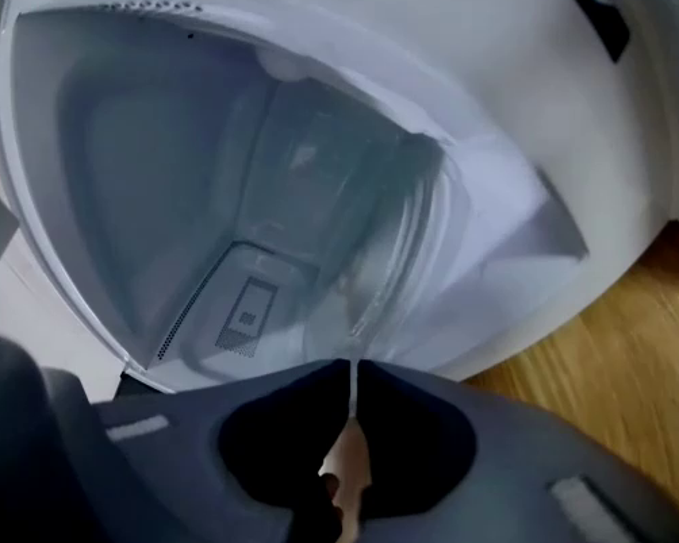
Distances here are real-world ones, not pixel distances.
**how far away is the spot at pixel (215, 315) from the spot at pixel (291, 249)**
~6.8 inches

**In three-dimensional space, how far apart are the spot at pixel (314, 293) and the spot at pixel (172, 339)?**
~8.5 inches

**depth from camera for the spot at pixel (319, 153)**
~9.4 inches

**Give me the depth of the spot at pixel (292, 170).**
~10.3 inches

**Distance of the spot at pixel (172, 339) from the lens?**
~8.0 inches

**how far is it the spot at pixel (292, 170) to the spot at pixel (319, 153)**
~1.9 inches

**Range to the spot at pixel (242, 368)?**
~9.7 inches

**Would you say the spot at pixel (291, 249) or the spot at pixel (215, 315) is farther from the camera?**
the spot at pixel (291, 249)

